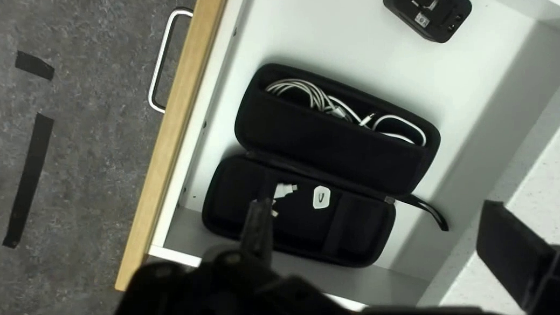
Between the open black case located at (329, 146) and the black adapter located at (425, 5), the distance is 18 cm.
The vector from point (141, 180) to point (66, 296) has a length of 52 cm.
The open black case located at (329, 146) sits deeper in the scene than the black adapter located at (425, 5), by 6 cm.
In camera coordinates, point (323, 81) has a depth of 44 cm.
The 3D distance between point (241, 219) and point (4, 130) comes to 103 cm.
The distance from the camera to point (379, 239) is 51 cm.
